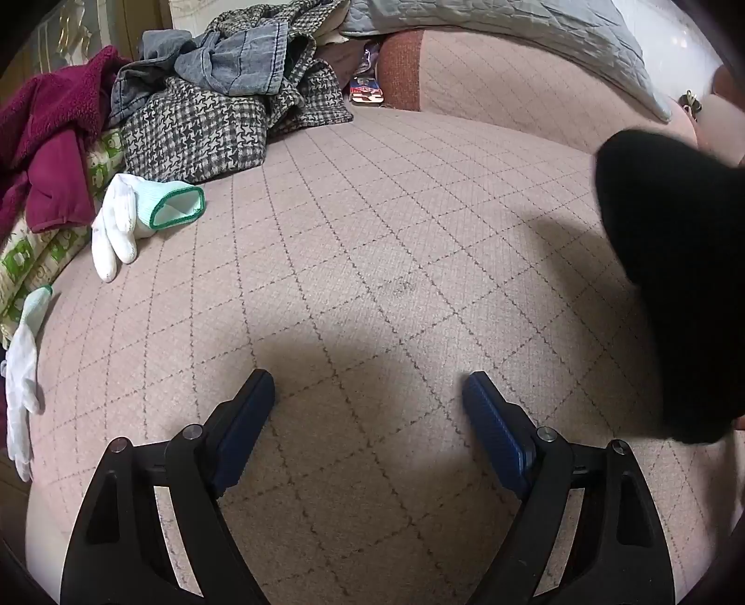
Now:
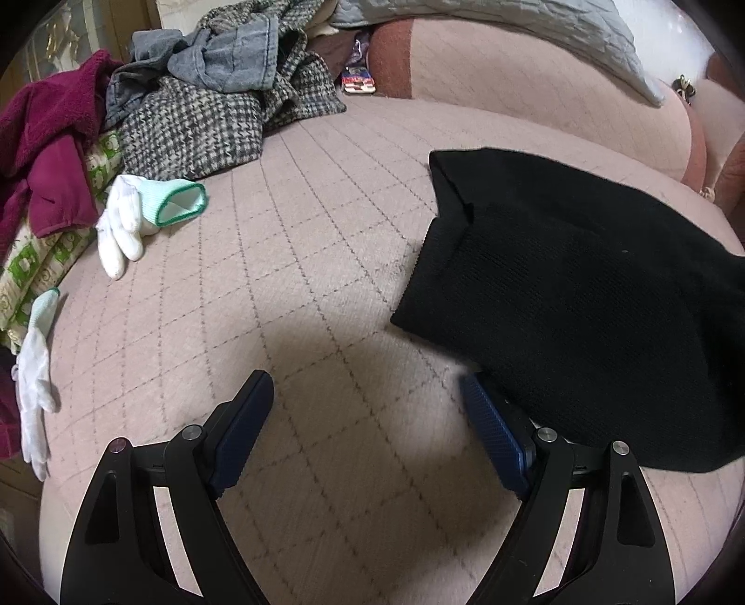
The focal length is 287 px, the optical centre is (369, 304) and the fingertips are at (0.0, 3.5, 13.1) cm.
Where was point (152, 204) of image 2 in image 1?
[147, 206]
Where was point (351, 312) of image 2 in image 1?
[350, 332]
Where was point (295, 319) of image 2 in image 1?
[290, 338]
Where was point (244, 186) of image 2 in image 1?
[244, 192]
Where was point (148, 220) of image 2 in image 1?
[143, 222]
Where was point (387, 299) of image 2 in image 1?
[389, 319]
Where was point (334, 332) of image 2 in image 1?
[331, 355]
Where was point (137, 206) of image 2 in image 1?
[132, 207]
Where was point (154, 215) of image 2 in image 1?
[149, 217]
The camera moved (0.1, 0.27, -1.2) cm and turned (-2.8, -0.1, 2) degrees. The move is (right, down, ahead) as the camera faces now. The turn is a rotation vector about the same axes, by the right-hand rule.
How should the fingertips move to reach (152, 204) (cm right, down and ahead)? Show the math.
In image 1: (147, 206)
Lens distortion: too large to triangulate
Estimated depth ≈ 17.5 cm
Right of the camera ≈ -17.9 cm
Down from the camera ≈ -8.2 cm
From the fingertips = (right, down, depth) - fingertips = (-17.9, -8.2, 17.5) - (0.0, 3.5, 13.1) = (-17.9, -11.7, 4.4) cm
Between the fingers? no
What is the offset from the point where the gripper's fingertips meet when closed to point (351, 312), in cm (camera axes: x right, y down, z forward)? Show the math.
In image 1: (350, 332)
Lens distortion: small
Corrected for the turn = (350, 332) rotated by (2.8, 0.1, -2) degrees = (351, 319)
Shift in y = 319 - 312 = 7 px, too small to triangulate
Estimated depth ≈ 14.8 cm
Right of the camera = (x - centre x) * depth / focal length = (351 - 369) * 14.8 / 287 = -0.9 cm
Down from the camera = (y - centre y) * depth / focal length = (312 - 304) * 14.8 / 287 = 0.4 cm
From the fingertips = (right, down, depth) - fingertips = (-0.9, 0.4, 14.8) - (0.0, 3.5, 13.1) = (-0.9, -3.1, 1.7) cm
Between the fingers? no
